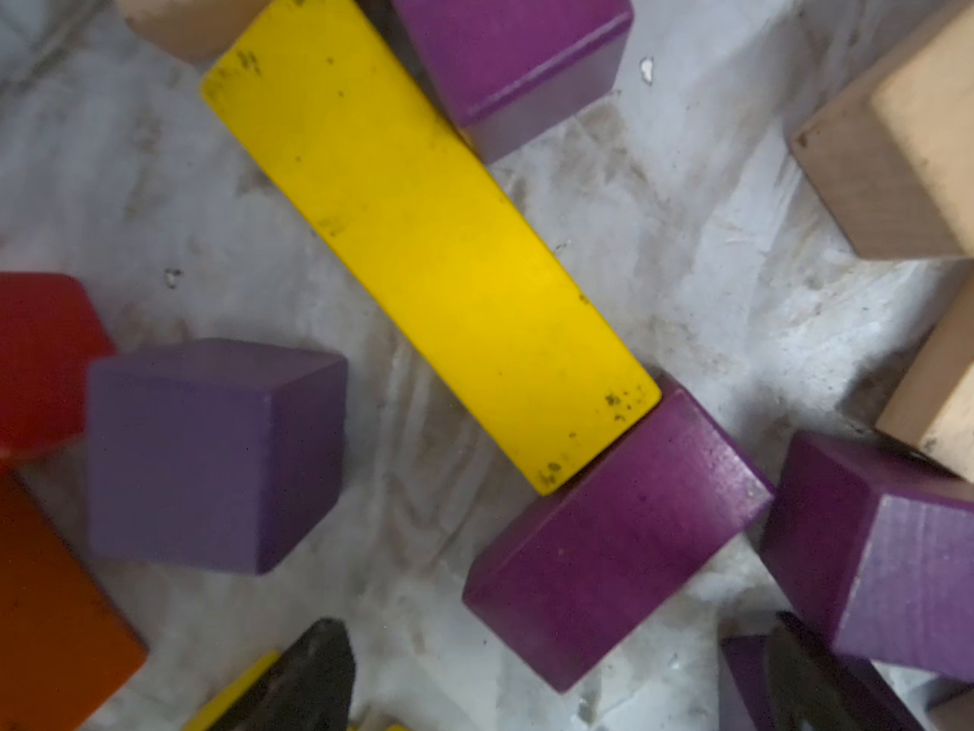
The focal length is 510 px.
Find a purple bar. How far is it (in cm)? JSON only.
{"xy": [610, 542], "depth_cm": 9.4}
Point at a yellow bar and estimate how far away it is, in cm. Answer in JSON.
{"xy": [309, 87], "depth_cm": 8.1}
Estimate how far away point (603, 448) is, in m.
0.096
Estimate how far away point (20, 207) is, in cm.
9.6
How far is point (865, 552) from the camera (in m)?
0.083
